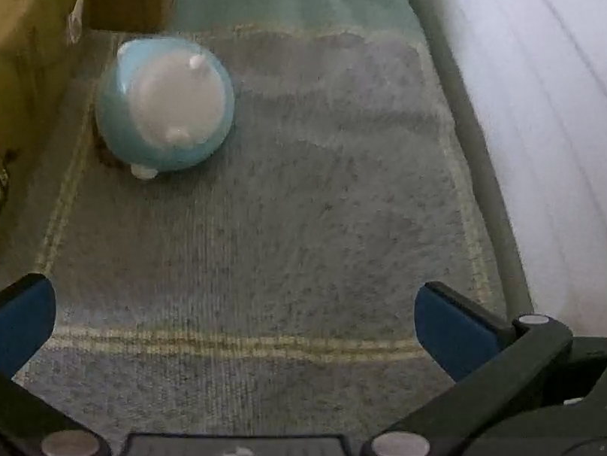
[request] 2 centimeters of clearance, enough for the blue plush toy? Answer yes or no.
[reply] no
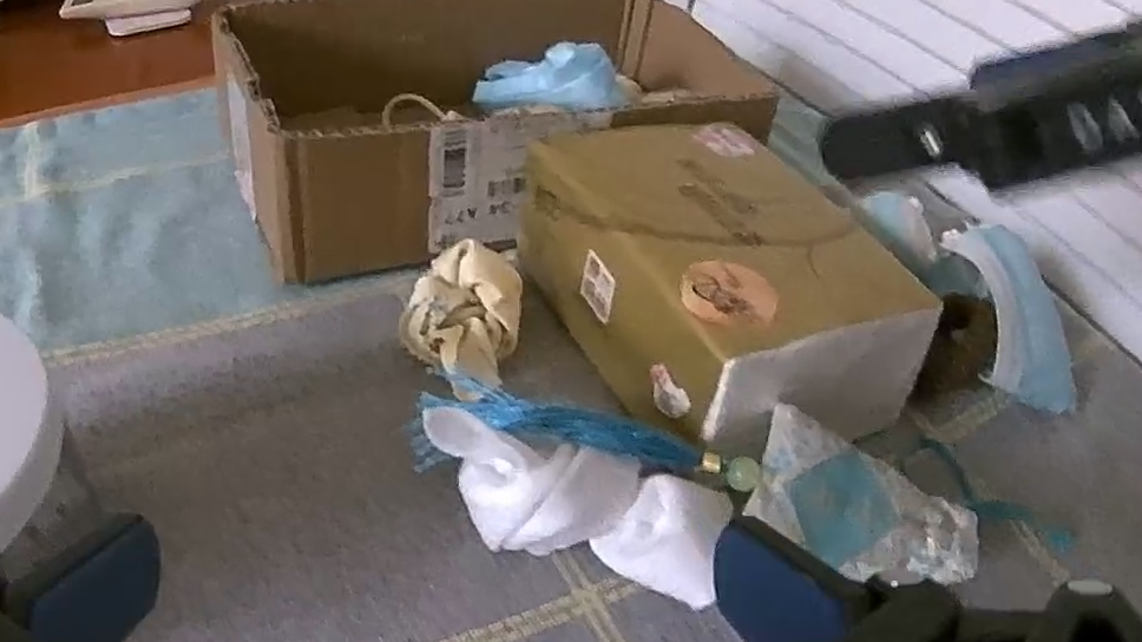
[request] 8 centimeters of clearance, enough for the knotted yellow cloth at pixel [463, 308]? Answer yes or no.
[reply] yes
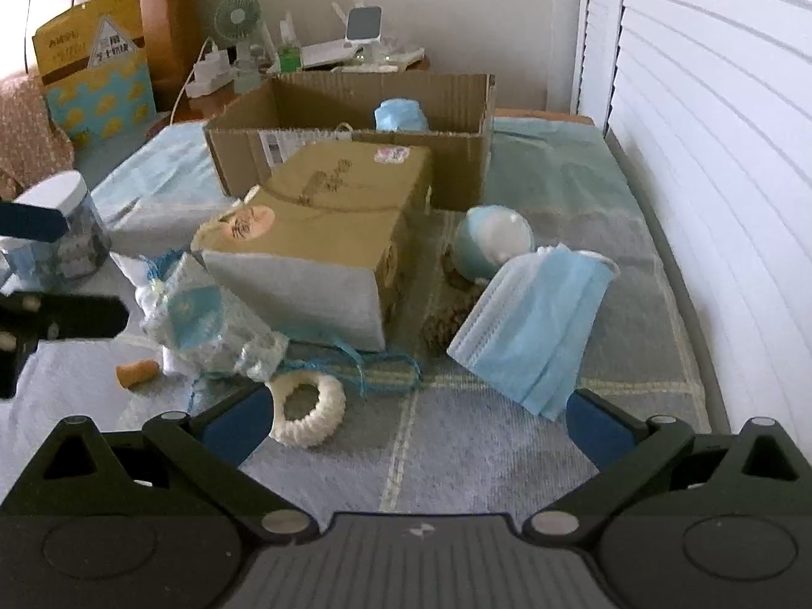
[request] 9 centimeters of clearance, enough for the blue face mask at pixel [523, 335]? Answer yes or no.
[reply] yes
